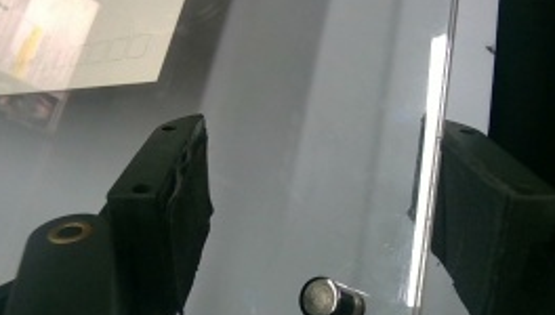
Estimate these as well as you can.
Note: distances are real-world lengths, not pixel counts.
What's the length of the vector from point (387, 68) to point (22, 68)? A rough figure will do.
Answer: about 0.18 m
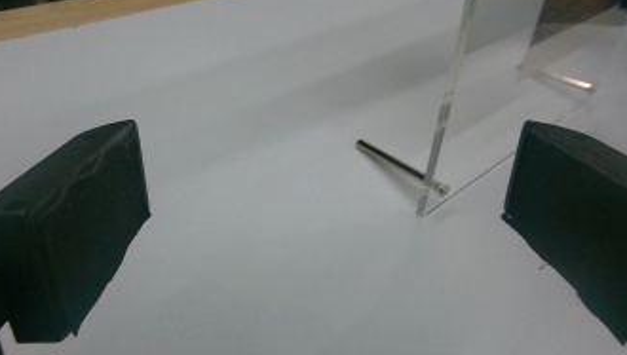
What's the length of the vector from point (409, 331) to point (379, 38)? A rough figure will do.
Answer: about 0.29 m
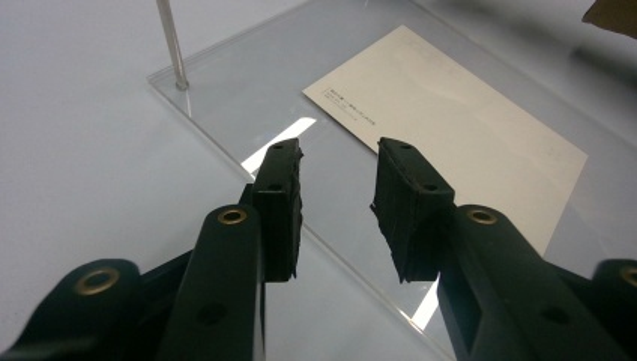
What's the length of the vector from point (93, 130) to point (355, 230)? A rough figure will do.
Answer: about 0.15 m
